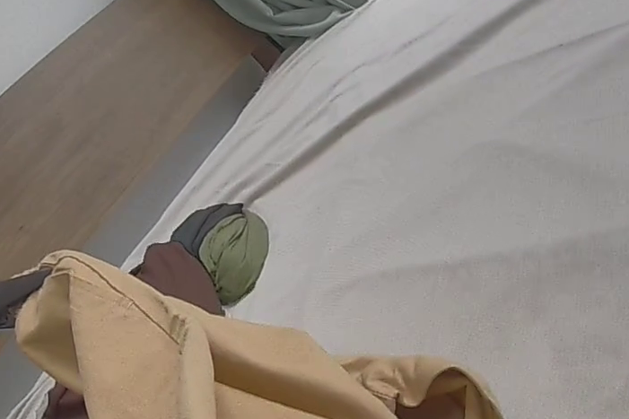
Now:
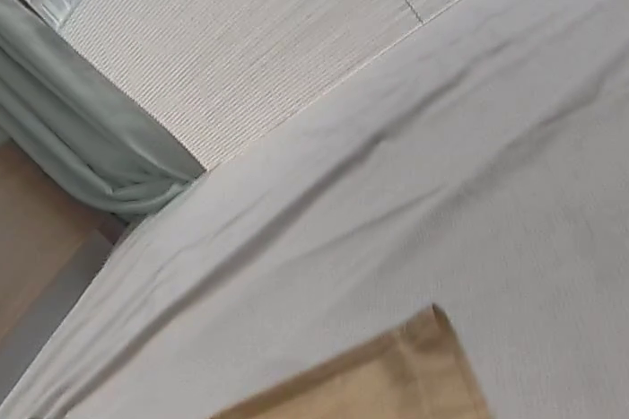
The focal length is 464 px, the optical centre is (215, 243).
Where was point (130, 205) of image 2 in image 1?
[290, 28]
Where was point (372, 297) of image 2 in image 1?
[571, 98]
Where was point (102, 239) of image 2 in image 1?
[255, 62]
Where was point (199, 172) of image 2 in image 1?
[361, 0]
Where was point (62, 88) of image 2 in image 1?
out of view
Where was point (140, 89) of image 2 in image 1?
out of view
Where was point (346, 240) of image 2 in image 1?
[542, 56]
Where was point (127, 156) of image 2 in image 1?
out of view
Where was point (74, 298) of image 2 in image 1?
[232, 114]
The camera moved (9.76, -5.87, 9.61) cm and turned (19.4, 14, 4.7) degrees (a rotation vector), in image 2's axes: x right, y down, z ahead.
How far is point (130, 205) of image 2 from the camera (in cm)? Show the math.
Match in image 1: (290, 28)
Lens distortion: too large to triangulate
Depth by eye ~ 132.3 cm
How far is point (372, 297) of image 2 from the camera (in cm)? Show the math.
Match in image 1: (571, 98)
Lens distortion: too large to triangulate
Depth by eye ~ 33.3 cm
